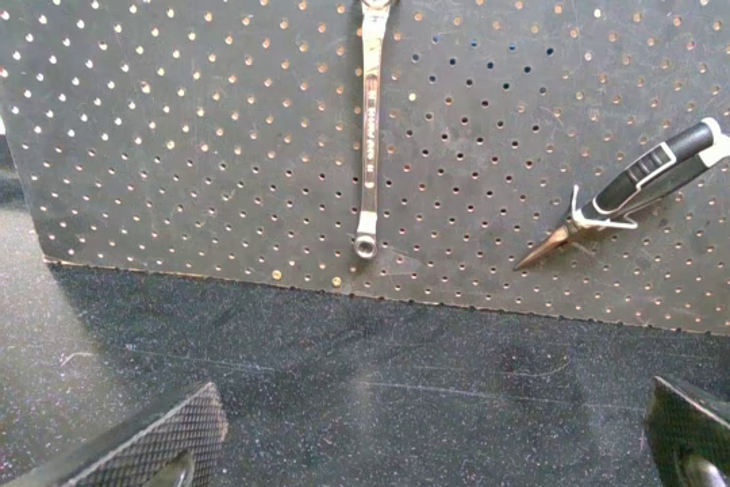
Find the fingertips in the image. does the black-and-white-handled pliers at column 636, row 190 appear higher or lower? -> higher
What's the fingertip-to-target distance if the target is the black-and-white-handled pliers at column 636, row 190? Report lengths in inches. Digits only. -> 9.4
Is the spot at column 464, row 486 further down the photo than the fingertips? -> yes
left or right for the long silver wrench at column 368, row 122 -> left
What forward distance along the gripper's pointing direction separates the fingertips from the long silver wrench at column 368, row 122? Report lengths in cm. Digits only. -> 24.5
